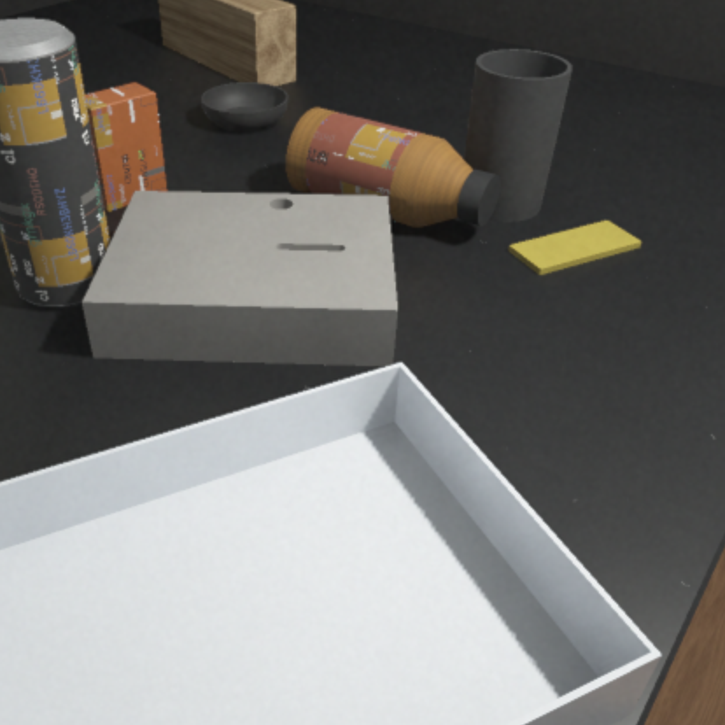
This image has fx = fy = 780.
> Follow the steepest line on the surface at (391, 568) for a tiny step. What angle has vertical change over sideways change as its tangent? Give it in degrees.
0 deg
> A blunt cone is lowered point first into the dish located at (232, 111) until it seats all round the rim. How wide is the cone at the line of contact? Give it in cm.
6.4 centimetres
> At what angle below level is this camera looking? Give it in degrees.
39 deg
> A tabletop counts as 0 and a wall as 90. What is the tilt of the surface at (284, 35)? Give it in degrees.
90 deg
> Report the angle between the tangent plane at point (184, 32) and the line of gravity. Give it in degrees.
0 deg
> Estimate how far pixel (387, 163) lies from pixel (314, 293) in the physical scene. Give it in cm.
12.8 centimetres
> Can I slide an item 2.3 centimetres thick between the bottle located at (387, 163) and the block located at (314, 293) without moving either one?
no
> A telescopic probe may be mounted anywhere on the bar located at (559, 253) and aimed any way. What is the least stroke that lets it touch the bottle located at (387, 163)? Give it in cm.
1.9 centimetres
